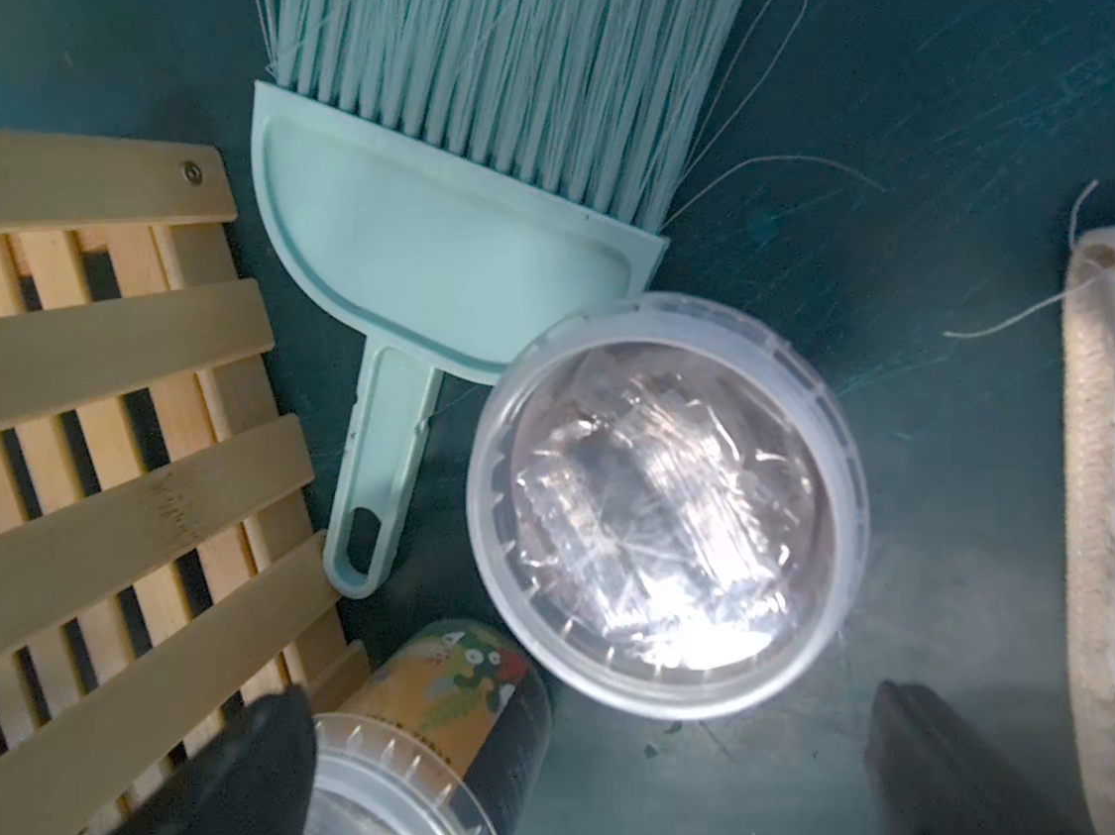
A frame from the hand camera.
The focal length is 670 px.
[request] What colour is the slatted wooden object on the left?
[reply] Beige
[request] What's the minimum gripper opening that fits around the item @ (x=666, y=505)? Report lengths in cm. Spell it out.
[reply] seven centimetres
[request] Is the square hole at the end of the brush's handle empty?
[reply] The hole in the handle is empty, but it is oval rather than square.
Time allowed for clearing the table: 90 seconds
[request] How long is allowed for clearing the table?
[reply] The time allowed for clearing the table is 90 seconds.
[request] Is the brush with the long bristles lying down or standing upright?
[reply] The brush is lying down on the surface.
